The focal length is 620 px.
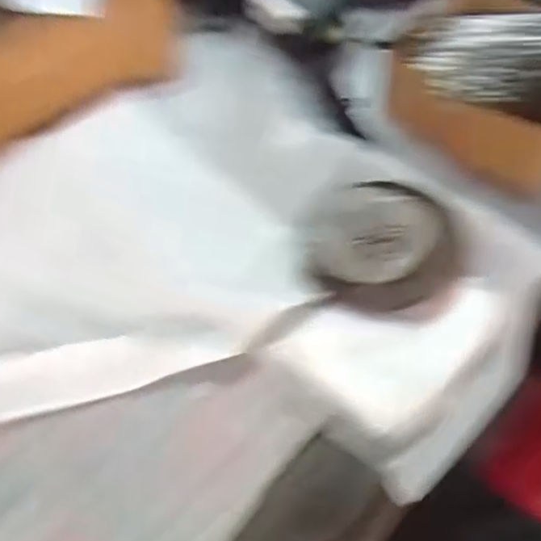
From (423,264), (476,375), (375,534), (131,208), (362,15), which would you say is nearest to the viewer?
(375,534)

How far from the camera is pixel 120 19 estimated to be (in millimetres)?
568

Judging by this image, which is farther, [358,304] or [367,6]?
[367,6]

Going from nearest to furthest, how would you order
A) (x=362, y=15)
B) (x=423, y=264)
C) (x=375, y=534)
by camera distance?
1. (x=375, y=534)
2. (x=423, y=264)
3. (x=362, y=15)

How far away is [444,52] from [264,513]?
1.210 feet

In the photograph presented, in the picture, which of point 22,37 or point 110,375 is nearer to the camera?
point 110,375

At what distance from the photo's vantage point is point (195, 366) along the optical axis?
41.2cm

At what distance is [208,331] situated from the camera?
426mm

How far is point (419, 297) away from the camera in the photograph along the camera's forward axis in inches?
16.83

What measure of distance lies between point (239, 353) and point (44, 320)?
0.453 ft

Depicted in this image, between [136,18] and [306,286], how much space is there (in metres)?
0.30

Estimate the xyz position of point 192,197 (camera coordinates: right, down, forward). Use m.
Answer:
(-0.061, -0.056, 0.491)

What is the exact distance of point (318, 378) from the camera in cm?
40.8

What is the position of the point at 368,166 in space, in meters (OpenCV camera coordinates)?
(0.078, -0.081, 0.495)

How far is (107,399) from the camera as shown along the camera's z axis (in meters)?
0.41

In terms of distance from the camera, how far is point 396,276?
0.44m

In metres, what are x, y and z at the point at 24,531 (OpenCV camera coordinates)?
(-0.145, 0.155, 0.365)

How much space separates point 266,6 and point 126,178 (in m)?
0.21

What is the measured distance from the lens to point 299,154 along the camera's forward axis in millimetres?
504

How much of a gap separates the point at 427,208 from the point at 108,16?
0.34 meters

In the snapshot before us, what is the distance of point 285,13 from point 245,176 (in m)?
0.17

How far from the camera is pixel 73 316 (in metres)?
0.44

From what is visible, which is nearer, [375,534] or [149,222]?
[375,534]
